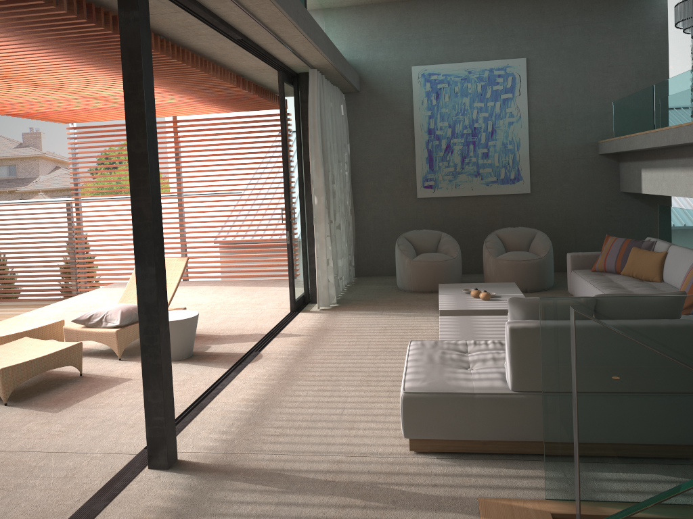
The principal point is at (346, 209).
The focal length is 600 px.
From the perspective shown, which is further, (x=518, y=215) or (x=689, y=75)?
(x=518, y=215)

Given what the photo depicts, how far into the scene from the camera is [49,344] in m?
5.23

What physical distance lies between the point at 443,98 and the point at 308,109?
2655mm

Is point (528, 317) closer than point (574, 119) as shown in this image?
Yes

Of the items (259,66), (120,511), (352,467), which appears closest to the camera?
(120,511)

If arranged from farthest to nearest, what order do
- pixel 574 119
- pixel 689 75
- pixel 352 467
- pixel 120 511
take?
pixel 574 119 > pixel 689 75 > pixel 352 467 > pixel 120 511

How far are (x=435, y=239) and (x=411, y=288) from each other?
3.00 feet

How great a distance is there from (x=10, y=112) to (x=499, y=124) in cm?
715

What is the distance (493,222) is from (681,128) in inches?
144

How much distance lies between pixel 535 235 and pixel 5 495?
22.6 feet

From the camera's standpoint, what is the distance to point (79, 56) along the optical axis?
520 centimetres

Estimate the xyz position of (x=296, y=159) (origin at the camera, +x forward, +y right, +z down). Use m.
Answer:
(7.77, -0.65, -0.65)

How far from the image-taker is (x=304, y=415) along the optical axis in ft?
13.2

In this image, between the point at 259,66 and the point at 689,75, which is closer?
the point at 689,75

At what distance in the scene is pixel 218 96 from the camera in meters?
7.91

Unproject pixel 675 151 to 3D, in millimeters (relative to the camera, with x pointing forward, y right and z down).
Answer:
(6850, 3764, -661)

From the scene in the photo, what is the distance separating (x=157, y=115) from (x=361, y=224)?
149 inches

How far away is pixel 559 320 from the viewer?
2.81m

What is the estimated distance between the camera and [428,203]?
9412 millimetres

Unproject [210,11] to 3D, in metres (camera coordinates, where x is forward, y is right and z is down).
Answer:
(4.69, -1.06, -1.55)

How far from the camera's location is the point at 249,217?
13771 mm

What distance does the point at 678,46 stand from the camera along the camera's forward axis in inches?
349

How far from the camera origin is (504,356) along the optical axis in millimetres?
3787
